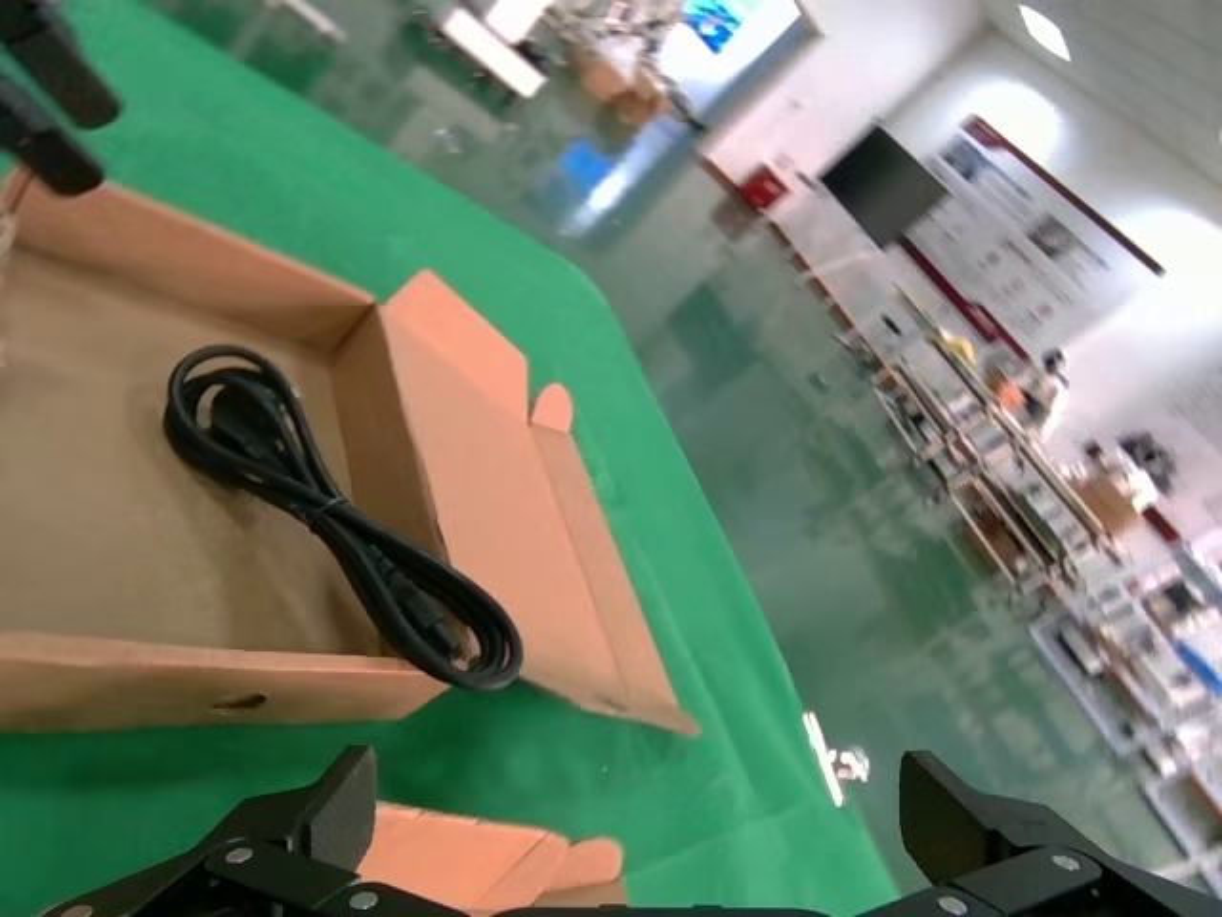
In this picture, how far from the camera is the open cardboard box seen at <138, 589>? approx. 29.7cm
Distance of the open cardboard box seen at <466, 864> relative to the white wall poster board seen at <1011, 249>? approx. 603.3cm
